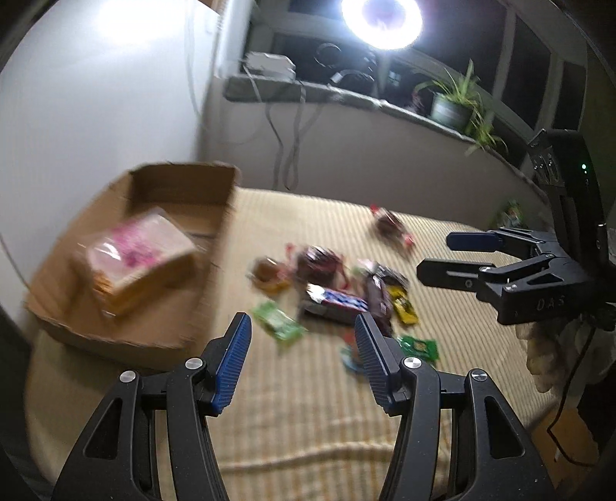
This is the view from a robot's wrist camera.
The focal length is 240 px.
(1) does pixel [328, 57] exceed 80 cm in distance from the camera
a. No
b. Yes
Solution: b
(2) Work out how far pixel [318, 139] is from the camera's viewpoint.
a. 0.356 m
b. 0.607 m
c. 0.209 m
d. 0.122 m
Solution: b
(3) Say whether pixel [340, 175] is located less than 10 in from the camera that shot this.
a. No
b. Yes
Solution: a
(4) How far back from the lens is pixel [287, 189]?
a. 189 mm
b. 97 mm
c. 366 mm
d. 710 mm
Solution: d
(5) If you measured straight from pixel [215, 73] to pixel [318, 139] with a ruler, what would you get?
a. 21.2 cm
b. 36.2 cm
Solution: b
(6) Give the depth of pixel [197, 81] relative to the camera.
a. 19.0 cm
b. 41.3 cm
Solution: b
